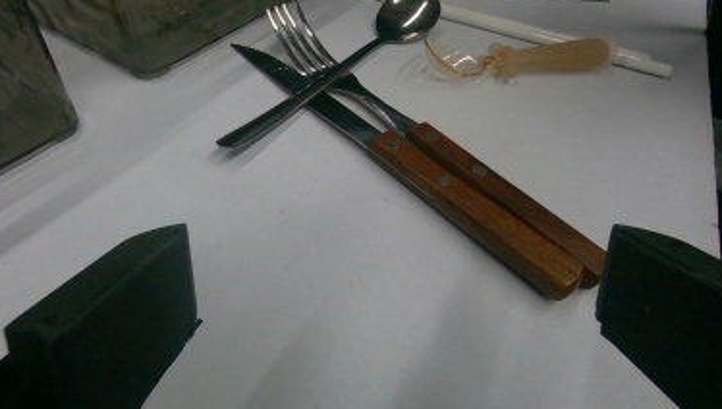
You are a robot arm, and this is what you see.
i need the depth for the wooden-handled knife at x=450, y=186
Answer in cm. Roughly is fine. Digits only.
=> 17
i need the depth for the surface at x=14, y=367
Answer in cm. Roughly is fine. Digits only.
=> 5
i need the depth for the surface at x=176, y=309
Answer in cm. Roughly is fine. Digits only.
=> 8
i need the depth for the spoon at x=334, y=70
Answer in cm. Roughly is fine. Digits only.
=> 22
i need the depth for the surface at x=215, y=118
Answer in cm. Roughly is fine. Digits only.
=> 19
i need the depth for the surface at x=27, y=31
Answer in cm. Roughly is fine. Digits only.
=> 15
